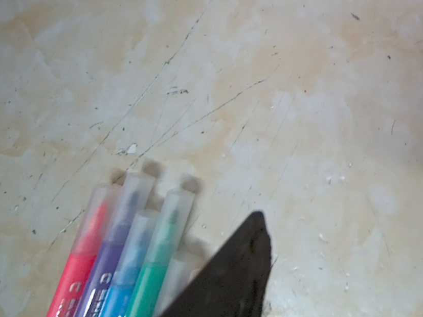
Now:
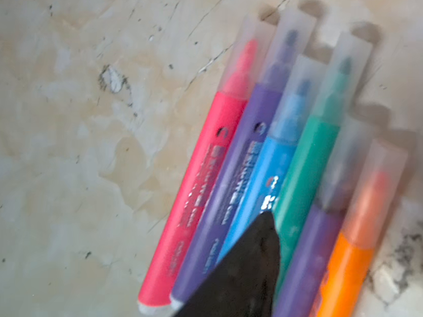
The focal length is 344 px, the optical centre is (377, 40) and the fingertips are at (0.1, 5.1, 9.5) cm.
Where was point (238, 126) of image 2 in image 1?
[88, 279]
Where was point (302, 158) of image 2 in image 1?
[138, 299]
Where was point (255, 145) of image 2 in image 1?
[102, 293]
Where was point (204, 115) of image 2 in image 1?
[60, 273]
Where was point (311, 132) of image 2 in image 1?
[145, 276]
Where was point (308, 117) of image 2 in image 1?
[143, 263]
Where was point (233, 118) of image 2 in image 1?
[84, 273]
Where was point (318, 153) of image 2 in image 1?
[150, 292]
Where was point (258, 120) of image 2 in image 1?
[104, 272]
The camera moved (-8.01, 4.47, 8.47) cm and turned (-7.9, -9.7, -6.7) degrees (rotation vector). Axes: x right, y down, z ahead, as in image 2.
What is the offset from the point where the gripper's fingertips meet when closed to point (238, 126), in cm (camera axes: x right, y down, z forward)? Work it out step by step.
Same point in image 1: (88, 279)
Lens distortion: small
Without the rotation = (88, 279) rotated by (7.9, 9.7, 6.7) degrees = (173, 168)
Parallax in x = 173 - 238 = -65 px
Pixels from centre = 173 - 377 = -204 px
Depth = (focal length · move right - pixels from centre · move ahead) / parallax = (344 · (-8.01) - (-204) · 8.47) / (-65) = (-2755.44 - (-1727.88)) / (-65) = -1027.56 / (-65) = 15.8 cm
Right of the camera ≈ -6.4 cm
Down from the camera ≈ 3.7 cm
Offset = (right, down, depth) - fingertips = (-6.4, 3.7, 15.8) - (0.1, 5.1, 9.5) = (-6.5, -1.4, 6.3) cm
Between the fingers? no
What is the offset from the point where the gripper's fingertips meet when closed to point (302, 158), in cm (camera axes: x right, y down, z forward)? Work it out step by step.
Same point in image 1: (138, 299)
Lens distortion: small
Without the rotation = (138, 299) rotated by (7.9, 9.7, 6.7) degrees = (210, 191)
Parallax in x = 210 - 302 = -92 px
Pixels from centre = 210 - 377 = -167 px
Depth = (focal length · move right - pixels from centre · move ahead) / parallax = (344 · (-8.01) - (-167) · 8.47) / (-92) = (-2755.44 - (-1414.49)) / (-92) = -1340.95 / (-92) = 14.6 cm
Right of the camera ≈ -3.2 cm
Down from the camera ≈ 4.7 cm
Offset = (right, down, depth) - fingertips = (-3.2, 4.7, 14.6) - (0.1, 5.1, 9.5) = (-3.3, -0.4, 5.1) cm
Between the fingers? no
